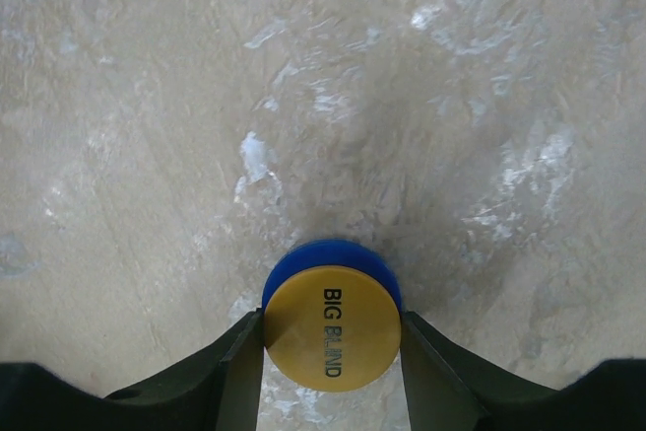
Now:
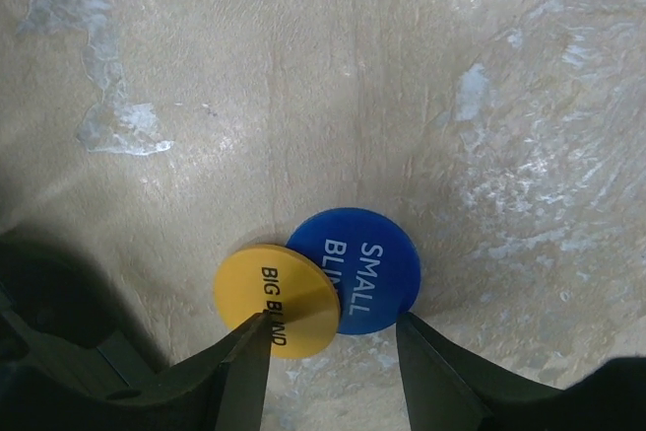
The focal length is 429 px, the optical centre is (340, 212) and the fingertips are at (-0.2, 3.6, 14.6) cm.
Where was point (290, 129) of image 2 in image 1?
[125, 224]
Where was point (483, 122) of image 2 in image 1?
[274, 177]
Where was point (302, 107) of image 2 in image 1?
[129, 204]
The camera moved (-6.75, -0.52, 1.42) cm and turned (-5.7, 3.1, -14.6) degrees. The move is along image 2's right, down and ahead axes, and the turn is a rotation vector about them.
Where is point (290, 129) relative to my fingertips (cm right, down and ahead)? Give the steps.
In image 1: (125, 224)
Lens distortion: small
Corrected for the turn = (125, 224) rotated by (5.7, -3.1, 14.6) degrees = (103, 122)
Shift in x = 103 − 290 = -187 px
Pixels from centre = 103 − 340 = -237 px
Depth = (focal length × move right − pixels from centre × move ahead) / shift = (429 × (-6.75) − (-237) × 1.42) / (-187) = (-2895.75 − (-336.54)) / (-187) = -2559.21 / (-187) = 13.7 cm
Right of the camera = (x − centre x) × depth / focal length = (290 − 340) × 13.7 / 429 = -1.6 cm
Down from the camera = (y − centre y) × depth / focal length = (129 − 212) × 13.7 / 429 = -2.7 cm
From the fingertips = (right, down, depth) − fingertips = (-1.6, -2.7, 13.7) − (-0.2, 3.6, 14.6) = (-1.4, -6.3, -0.9) cm
If I closed now, would that point be between the fingertips? no
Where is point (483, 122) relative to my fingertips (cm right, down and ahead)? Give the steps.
In image 1: (274, 177)
Lens distortion: small
Corrected for the turn = (274, 177) rotated by (5.7, -3.1, 14.6) degrees = (266, 114)
Shift in x = 266 − 483 = -217 px
Pixels from centre = 266 − 340 = -74 px
Depth = (focal length × move right − pixels from centre × move ahead) / shift = (429 × (-6.75) − (-74) × 1.42) / (-217) = (-2895.75 − (-105.08)) / (-217) = -2790.67 / (-217) = 12.9 cm
Right of the camera = (x − centre x) × depth / focal length = (483 − 340) × 12.9 / 429 = 4.3 cm
Down from the camera = (y − centre y) × depth / focal length = (122 − 212) × 12.9 / 429 = -2.7 cm
From the fingertips = (right, down, depth) − fingertips = (4.3, -2.7, 12.9) − (-0.2, 3.6, 14.6) = (4.5, -6.3, -1.7) cm
If I closed now, would that point be between the fingertips? no
